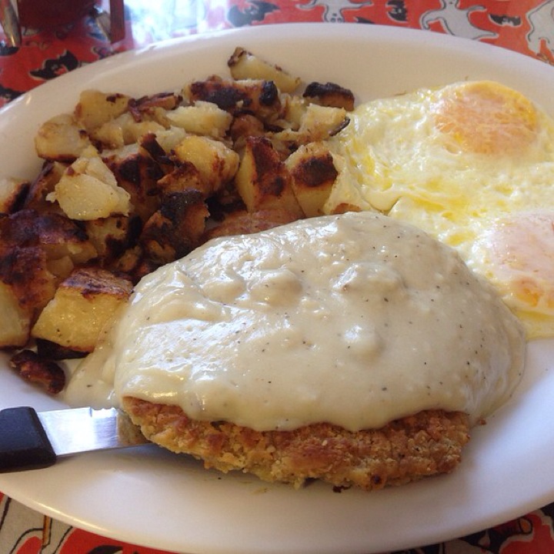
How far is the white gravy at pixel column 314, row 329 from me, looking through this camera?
31.9 cm

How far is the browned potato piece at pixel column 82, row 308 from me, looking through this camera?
34.8 cm

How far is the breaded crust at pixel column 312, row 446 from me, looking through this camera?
30.0 cm

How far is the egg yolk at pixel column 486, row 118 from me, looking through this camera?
44.7 cm

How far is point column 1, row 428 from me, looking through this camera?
29.4 cm

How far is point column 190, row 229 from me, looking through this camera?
37.6 cm

